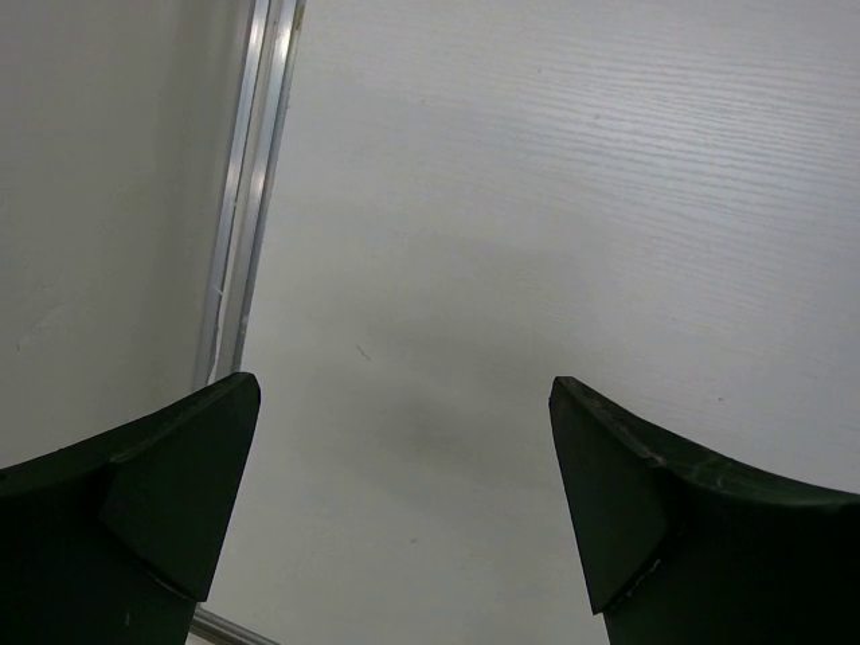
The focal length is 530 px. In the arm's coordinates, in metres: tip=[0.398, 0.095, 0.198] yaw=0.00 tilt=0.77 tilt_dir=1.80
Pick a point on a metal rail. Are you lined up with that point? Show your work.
Metal rail: at (249, 202)
Where the gripper would land if it went straight down: (478, 314)
Error right in the image ≈ -0.161 m
Error up in the image ≈ 0.074 m
Image right, in the arm's axes = (cos(yaw), sin(yaw)) = (cos(0.00), sin(0.00)) = (1.000, 0.000)
Image up, in the arm's axes = (-sin(yaw), cos(yaw)) = (0.000, 1.000)
Move = error right × image right + error up × image up = -0.161 × (1.000, 0.000) + 0.074 × (0.000, 1.000) = (-0.161, 0.074) m
Goal = tip + move = (0.398, 0.095) + (-0.161, 0.074) = (0.237, 0.169) m
Length of the move = √((-0.161)² + 0.074²) = 0.177 m
Lined up (within 0.02 m)? 0.177 ≥ 0.02, so no
